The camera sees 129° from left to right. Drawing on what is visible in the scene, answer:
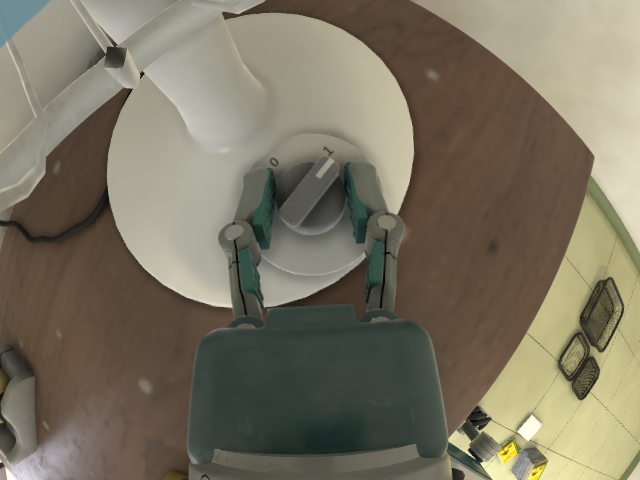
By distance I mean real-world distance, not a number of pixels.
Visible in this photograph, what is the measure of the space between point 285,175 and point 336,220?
0.03m

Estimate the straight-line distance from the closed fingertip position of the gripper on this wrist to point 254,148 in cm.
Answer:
4.0

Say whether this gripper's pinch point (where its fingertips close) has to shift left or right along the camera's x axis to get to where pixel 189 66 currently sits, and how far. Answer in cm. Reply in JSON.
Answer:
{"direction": "left", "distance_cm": 3.7}

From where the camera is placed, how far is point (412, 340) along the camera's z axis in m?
0.06

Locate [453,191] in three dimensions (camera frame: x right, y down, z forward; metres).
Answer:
(0.087, -0.032, 0.170)

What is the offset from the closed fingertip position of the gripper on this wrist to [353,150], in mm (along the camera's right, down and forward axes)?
(21, -24, 16)

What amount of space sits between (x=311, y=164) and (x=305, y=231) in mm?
29

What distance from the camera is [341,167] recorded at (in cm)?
13.4

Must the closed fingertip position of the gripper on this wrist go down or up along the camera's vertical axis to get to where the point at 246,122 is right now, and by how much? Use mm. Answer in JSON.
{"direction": "up", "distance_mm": 34}

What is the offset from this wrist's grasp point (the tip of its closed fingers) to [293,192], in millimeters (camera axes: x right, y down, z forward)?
(-6, 1, -10)

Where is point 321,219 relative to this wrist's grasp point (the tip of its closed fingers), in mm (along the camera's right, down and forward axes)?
(5, 11, -1)

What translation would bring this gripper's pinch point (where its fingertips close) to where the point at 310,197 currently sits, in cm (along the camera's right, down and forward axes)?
(0.1, 0.4, -1.2)

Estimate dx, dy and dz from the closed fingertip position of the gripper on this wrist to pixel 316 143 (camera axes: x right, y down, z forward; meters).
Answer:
(0.002, -0.028, 0.016)

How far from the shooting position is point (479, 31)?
76.1 cm

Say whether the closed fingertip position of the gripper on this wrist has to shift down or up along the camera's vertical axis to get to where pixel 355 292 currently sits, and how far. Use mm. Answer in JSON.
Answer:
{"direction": "down", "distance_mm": 51}

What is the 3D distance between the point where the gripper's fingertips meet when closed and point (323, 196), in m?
0.006

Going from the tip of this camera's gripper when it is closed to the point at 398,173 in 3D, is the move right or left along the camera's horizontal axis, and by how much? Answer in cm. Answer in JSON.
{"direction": "right", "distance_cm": 4.8}

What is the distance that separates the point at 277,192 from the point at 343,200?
1.10 inches

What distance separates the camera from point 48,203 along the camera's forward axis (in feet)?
0.56

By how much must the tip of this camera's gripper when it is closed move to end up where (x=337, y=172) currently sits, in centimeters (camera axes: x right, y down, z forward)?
(1.1, -0.7, -0.9)
